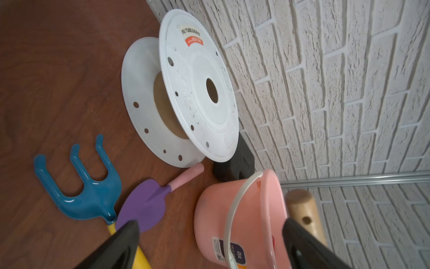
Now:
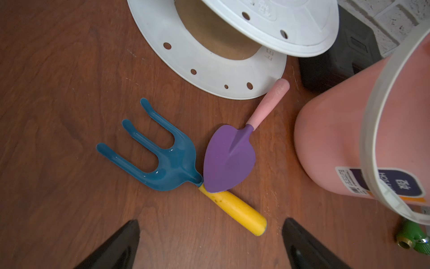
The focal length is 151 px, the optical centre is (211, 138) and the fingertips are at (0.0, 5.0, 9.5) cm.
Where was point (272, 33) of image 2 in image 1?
[201, 142]
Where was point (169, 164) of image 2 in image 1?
[91, 196]
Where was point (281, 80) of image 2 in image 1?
[200, 164]
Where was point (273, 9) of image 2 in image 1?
[207, 130]
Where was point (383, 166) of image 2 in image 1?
[233, 241]
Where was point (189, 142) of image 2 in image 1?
[118, 183]
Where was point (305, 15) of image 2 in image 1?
[221, 139]
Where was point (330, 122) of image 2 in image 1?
[218, 204]
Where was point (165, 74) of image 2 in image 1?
[124, 122]
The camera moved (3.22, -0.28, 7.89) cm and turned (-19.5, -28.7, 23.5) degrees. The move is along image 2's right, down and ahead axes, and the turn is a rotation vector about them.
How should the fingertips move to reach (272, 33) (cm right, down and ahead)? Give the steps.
Same point in image 1: (201, 142)
Lens distortion: small, but non-square pixels can throw off triangulation
Depth by eye ≈ 14.7 cm
Right of the camera ≈ 5.9 cm
Down from the camera ≈ -9.6 cm
Offset = (right, down, depth) - fingertips = (5.9, -9.6, 14.7) - (0.0, 5.0, 9.5) = (5.9, -14.6, 5.2) cm
Is that point where the fingertips would close? no
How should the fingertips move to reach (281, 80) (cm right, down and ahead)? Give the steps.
Same point in image 1: (200, 164)
Lens distortion: small, but non-square pixels can throw off triangulation
Depth by eye ≈ 24.4 cm
Right of the camera ≈ 11.4 cm
Down from the camera ≈ -8.8 cm
Offset = (right, down, depth) - fingertips = (11.4, -8.8, 24.4) - (0.0, 5.0, 9.5) = (11.4, -13.8, 14.9) cm
Is that point where the fingertips would close? no
